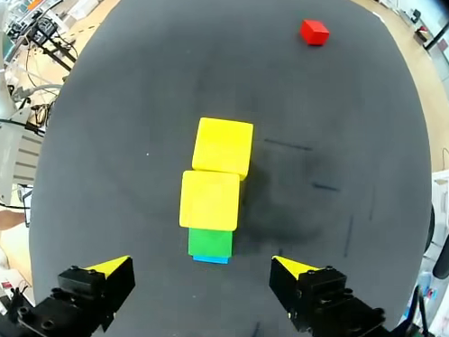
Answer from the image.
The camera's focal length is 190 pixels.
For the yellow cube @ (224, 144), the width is 0.030 m.
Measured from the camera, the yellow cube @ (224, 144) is 0.101 m away.
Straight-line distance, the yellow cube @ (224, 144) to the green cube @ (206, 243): 0.067 m.
